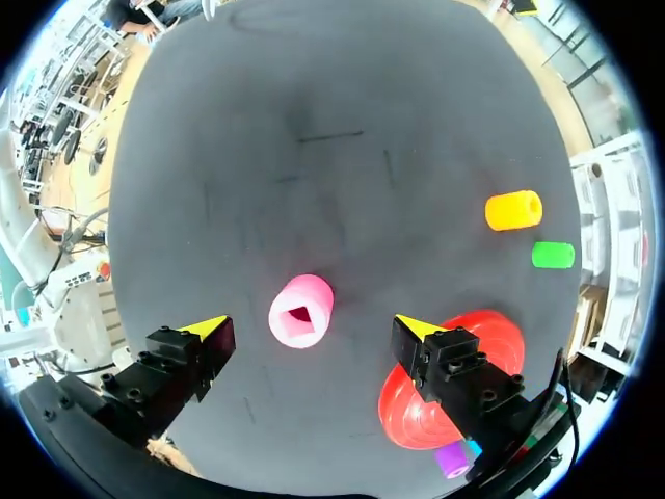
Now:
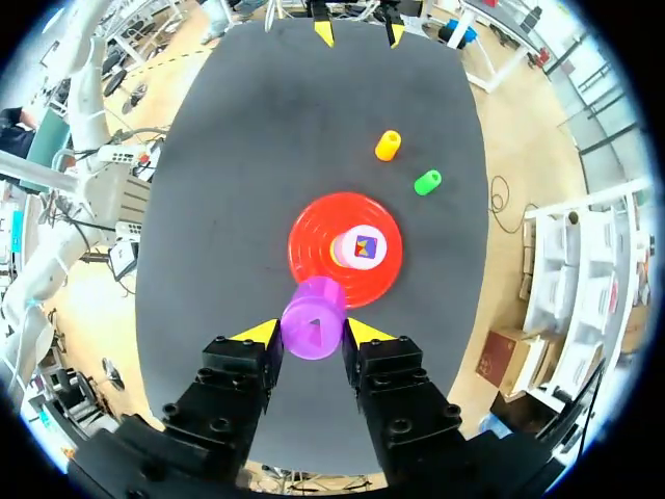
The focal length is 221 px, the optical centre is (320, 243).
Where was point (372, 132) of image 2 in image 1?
[471, 177]
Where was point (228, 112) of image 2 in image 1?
[170, 193]
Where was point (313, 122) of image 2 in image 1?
[357, 177]
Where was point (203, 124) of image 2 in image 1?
[140, 226]
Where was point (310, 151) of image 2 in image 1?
[374, 254]
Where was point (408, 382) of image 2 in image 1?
on the gripper
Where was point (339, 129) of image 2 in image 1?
[416, 184]
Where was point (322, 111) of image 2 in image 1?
[367, 146]
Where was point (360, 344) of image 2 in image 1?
on the gripper
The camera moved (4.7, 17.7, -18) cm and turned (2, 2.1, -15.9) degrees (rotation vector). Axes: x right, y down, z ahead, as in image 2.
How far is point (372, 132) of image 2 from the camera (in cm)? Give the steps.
Same point in image 1: (471, 177)
Lens distortion: too large to triangulate
Depth by eye ~ 33.9 cm
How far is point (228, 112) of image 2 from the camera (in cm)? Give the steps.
Same point in image 1: (170, 193)
Lens distortion: too large to triangulate
Depth by eye ~ 35.5 cm
